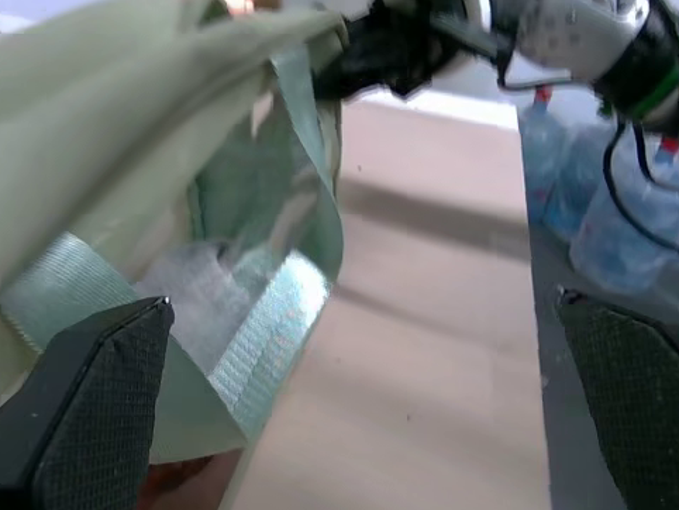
- Judging by depth only, is pixel x=79, y=450 nearer to the viewer than pixel x=275, y=276?
- yes
- Which one's nearer, pixel x=345, y=413 or pixel x=596, y=21?
- pixel x=345, y=413
- Could you figure out which of pixel x=147, y=340 and pixel x=266, y=500 is farther away?
- pixel x=266, y=500
- Where along the depth axis is pixel x=296, y=30, counting from the camera?
- 22.1 centimeters
